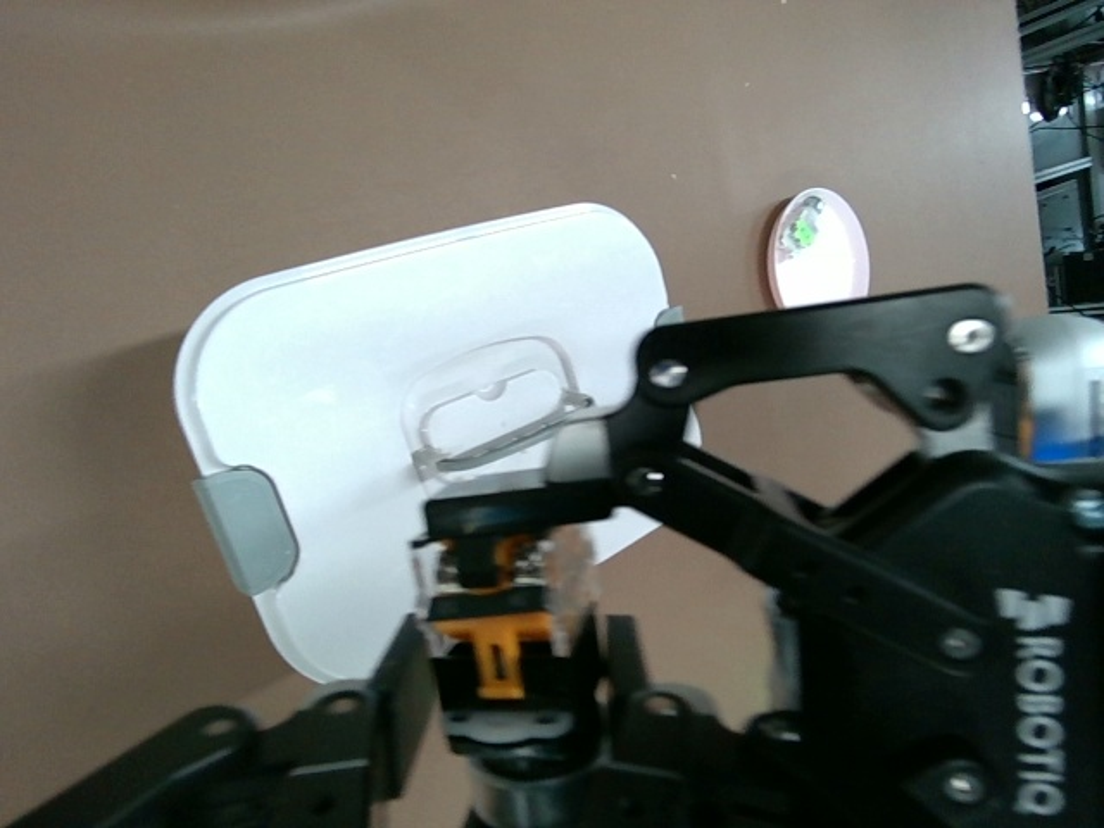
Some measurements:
Question: Actual length of the grey clip located at (238, 499), please. [centimetres]
Answer: About 6.3 centimetres.

